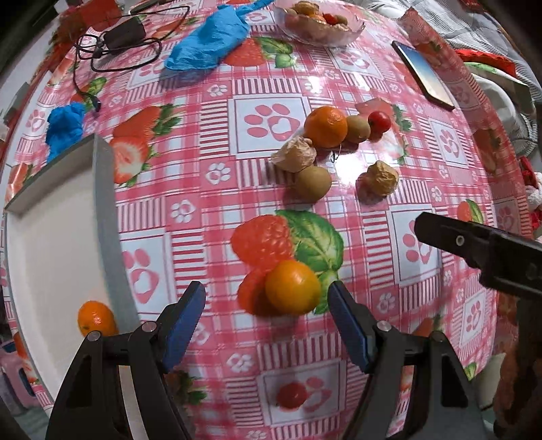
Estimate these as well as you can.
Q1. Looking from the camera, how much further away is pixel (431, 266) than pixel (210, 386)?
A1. 2.6 centimetres.

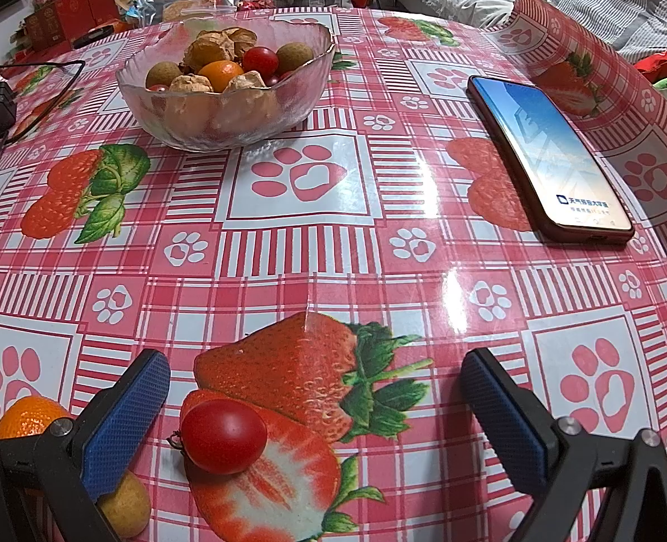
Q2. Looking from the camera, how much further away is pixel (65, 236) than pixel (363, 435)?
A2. 4.1 centimetres.

